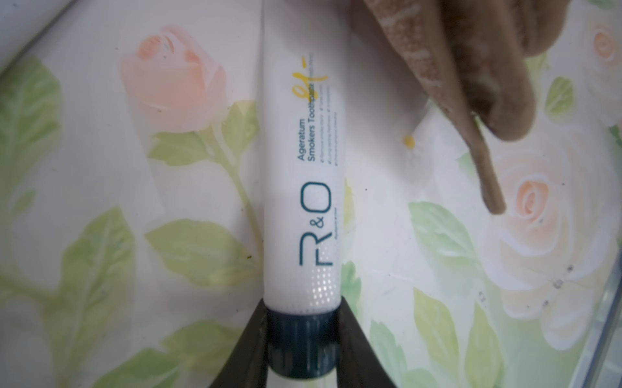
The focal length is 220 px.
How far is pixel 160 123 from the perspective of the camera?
9.8cm

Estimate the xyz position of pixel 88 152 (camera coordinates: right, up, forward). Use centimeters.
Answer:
(-9.2, 1.5, 9.1)

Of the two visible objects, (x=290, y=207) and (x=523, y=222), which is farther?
(x=523, y=222)

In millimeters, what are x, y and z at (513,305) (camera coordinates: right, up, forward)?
(123, -65, 129)

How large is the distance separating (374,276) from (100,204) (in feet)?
0.422

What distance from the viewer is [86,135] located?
3.61 inches

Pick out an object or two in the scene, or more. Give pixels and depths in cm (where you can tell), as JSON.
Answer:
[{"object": "rose-printed table", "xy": [101, 167], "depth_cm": 9.2}, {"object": "white toothpaste tube", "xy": [300, 167], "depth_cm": 9.0}, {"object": "brown striped cloth", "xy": [470, 67]}]

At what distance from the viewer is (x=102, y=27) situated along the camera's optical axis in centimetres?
9.7

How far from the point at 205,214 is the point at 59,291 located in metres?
0.059

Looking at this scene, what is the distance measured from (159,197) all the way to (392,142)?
119 millimetres

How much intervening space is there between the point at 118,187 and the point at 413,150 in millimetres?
146

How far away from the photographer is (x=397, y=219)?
119mm

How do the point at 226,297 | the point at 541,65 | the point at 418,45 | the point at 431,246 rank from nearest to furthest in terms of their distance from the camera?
1. the point at 418,45
2. the point at 226,297
3. the point at 431,246
4. the point at 541,65

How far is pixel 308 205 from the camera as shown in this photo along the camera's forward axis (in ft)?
0.282

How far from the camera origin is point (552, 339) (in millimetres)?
133

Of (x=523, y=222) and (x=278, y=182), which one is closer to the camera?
(x=278, y=182)

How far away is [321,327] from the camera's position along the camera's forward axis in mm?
78

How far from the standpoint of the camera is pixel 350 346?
0.069 m
